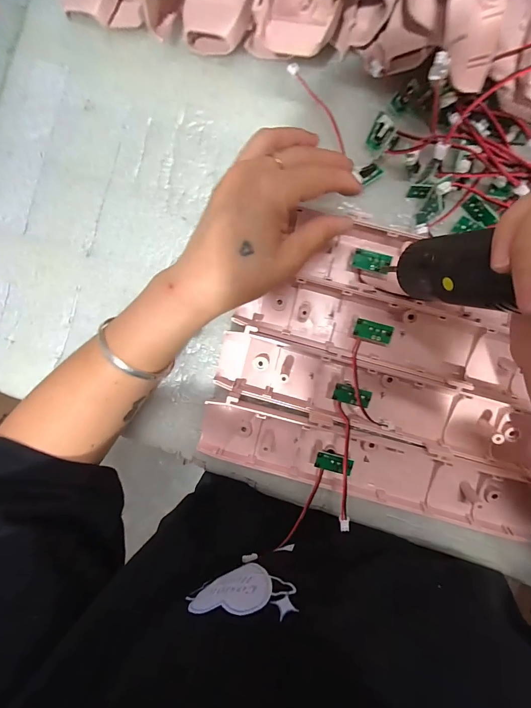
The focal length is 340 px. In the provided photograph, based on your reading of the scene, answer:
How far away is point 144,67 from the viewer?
292 mm

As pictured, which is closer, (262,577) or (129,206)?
(262,577)

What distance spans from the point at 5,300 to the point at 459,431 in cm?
41.7

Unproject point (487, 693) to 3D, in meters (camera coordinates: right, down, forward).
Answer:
(0.164, 0.251, 0.255)

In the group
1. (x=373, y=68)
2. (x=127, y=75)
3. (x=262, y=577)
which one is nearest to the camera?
(x=262, y=577)

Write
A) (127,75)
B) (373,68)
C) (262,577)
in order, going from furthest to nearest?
(127,75) > (373,68) > (262,577)

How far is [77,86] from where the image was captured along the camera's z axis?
0.295 m

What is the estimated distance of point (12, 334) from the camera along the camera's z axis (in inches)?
12.00

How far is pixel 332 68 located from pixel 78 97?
22.4 centimetres

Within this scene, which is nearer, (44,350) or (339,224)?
(339,224)

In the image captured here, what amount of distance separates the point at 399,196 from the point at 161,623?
15.19 inches

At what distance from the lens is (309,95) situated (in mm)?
276

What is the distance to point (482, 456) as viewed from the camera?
0.270m

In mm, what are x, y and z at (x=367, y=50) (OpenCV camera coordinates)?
(79, -236, 257)

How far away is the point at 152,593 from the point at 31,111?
1.379ft

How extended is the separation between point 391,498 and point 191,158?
33.4 cm

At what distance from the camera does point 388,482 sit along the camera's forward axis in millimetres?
287

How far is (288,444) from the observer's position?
0.946ft

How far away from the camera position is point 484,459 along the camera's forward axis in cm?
26.8

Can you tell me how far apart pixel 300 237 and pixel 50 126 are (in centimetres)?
26.8

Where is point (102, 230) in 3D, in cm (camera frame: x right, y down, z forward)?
(-14.7, -11.2, 30.0)

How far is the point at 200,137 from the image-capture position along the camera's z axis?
29.0 cm

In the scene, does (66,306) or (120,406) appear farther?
(66,306)
